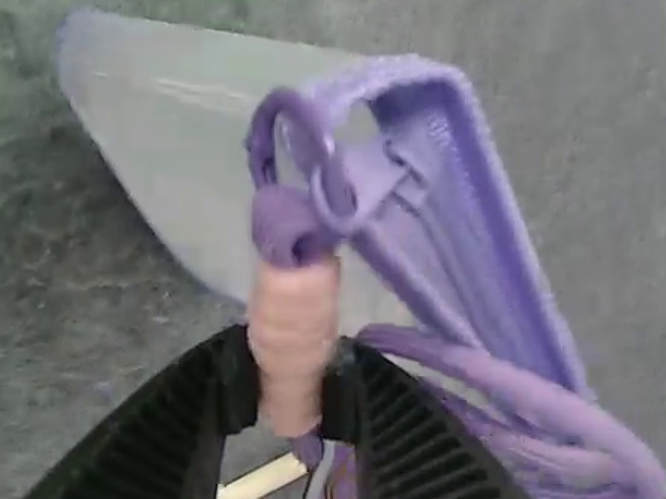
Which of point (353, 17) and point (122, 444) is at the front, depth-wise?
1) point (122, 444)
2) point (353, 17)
1
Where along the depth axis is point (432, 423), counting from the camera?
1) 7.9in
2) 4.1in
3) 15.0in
2
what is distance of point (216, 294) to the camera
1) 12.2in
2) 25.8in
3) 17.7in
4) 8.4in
1
